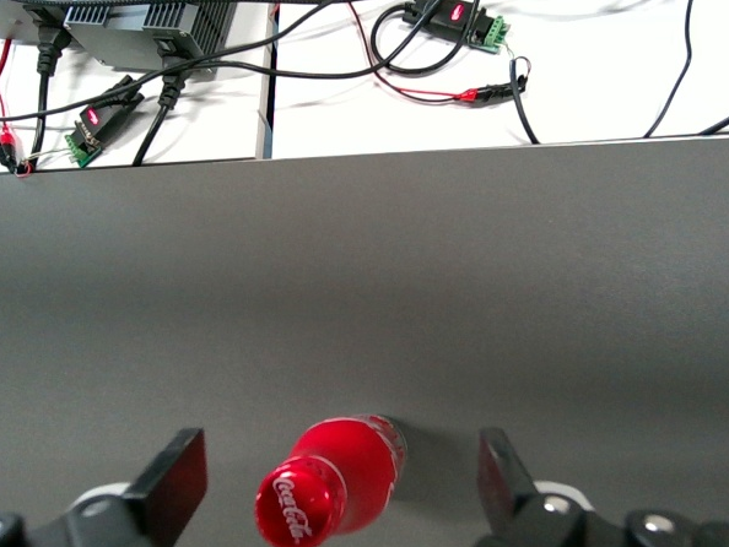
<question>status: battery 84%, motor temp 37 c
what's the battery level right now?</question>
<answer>84%</answer>
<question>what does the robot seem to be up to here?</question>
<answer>probably picking up a coke bottle</answer>
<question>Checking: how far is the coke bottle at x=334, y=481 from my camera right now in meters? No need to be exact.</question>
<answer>0.17 m</answer>
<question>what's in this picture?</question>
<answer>a red coca-cola bottle sits on a plain grey surface between two dark gripper fingers, with black cables and some small electronics at the top.</answer>
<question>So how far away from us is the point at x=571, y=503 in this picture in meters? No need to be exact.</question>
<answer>0.09 m</answer>
